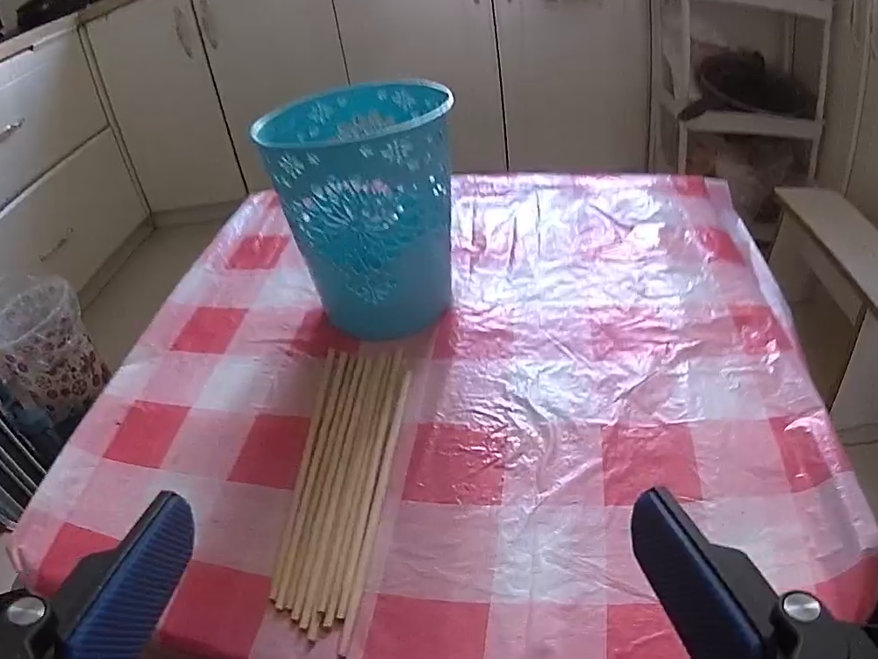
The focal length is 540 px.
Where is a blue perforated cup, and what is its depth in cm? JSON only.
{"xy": [355, 161], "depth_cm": 27.9}
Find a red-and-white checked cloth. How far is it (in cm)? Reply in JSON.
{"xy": [613, 350], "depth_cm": 38.1}
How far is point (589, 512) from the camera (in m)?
0.277
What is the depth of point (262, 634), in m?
0.233
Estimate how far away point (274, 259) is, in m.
0.517
